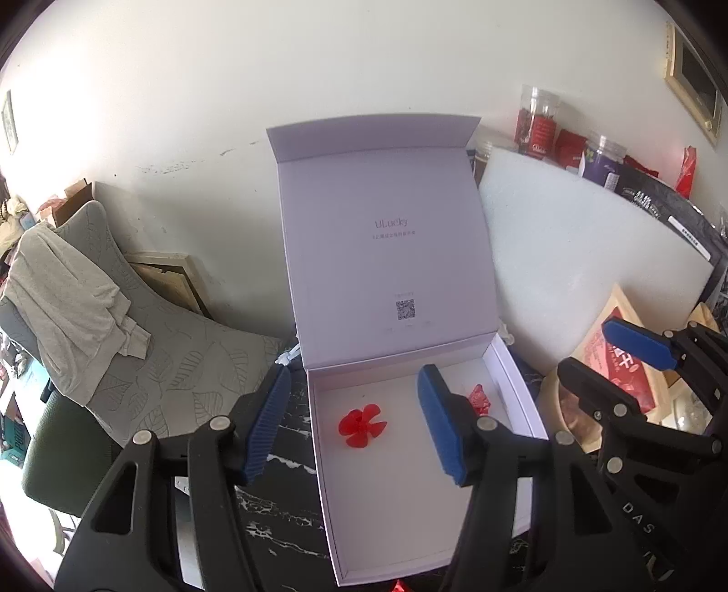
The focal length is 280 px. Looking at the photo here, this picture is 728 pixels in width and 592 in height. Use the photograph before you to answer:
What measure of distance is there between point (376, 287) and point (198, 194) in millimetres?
499

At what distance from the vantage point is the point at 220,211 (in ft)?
1.821

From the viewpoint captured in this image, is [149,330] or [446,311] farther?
[149,330]

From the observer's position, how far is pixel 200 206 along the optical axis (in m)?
0.556

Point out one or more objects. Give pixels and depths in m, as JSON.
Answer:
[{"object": "white box", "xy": [517, 383], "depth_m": 0.257}, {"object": "red wrapped candy", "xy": [481, 397], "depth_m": 0.277}, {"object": "white foam block", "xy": [587, 246], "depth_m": 0.206}]

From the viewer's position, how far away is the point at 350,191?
0.280 metres

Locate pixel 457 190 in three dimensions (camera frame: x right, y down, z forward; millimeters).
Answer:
(116, -115, 287)

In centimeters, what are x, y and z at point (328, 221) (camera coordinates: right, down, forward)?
(-2.7, -7.2, 27.8)

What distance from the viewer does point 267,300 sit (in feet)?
2.441

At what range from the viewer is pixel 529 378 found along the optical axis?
305mm

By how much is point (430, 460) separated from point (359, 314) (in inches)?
6.90

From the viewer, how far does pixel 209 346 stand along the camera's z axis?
698 millimetres

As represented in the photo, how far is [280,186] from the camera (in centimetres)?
27.5

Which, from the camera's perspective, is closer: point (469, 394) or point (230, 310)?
point (469, 394)

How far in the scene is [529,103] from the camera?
25.4 cm

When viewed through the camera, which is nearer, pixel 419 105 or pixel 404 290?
pixel 404 290

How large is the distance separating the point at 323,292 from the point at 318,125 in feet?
0.542

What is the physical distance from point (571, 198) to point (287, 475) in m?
0.414
